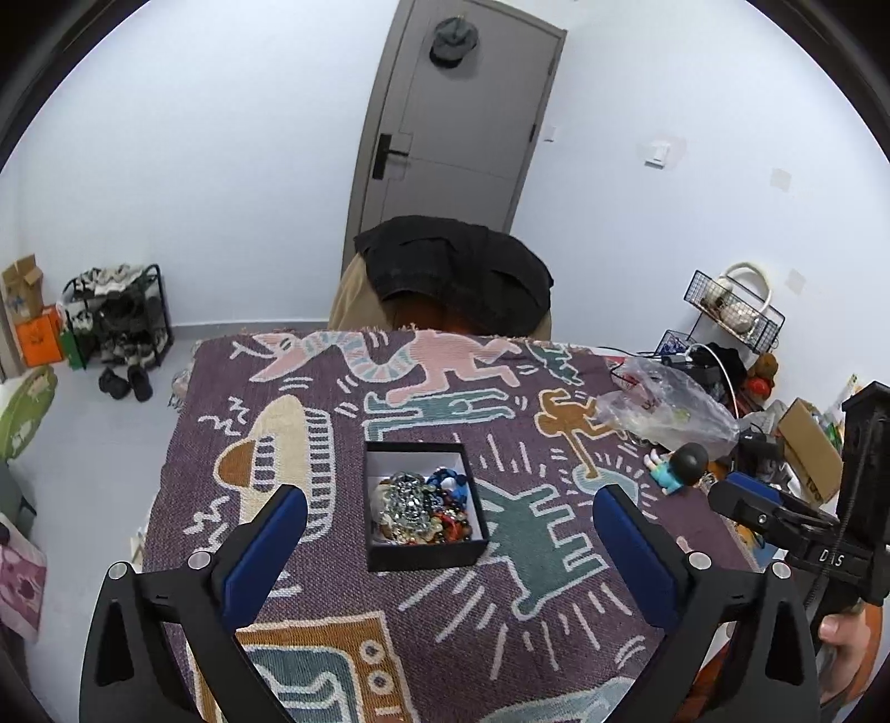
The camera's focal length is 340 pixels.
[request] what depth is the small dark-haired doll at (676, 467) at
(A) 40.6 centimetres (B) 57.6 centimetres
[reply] (A) 40.6 centimetres
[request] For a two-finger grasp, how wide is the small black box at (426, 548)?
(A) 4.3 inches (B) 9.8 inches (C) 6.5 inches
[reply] (A) 4.3 inches
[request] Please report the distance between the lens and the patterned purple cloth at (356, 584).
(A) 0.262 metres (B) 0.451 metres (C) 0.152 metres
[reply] (A) 0.262 metres
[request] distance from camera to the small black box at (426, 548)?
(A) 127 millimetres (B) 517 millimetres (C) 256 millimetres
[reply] (C) 256 millimetres
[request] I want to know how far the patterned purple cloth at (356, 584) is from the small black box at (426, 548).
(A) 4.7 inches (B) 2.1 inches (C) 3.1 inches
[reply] (C) 3.1 inches
